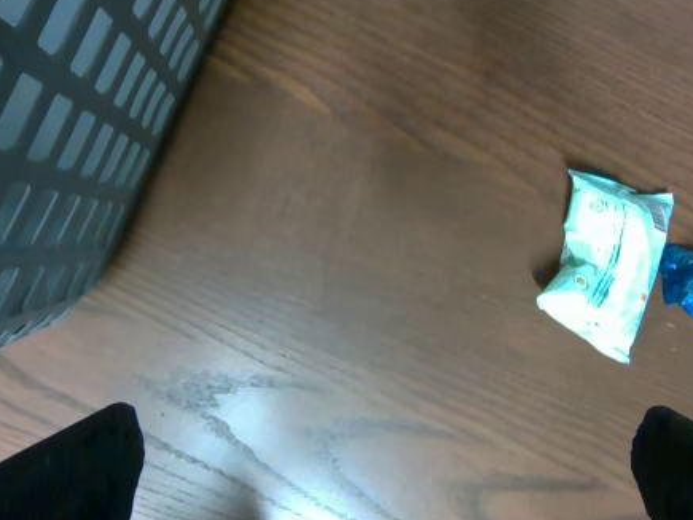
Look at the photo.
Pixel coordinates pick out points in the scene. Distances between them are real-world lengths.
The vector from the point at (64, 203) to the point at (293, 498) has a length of 24.4 cm.
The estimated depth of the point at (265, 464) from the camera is 36.6 cm.
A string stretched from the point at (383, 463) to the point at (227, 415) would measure 11.4 cm.
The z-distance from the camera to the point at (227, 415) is 36.6 cm.
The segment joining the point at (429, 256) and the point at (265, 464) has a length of 18.5 cm.
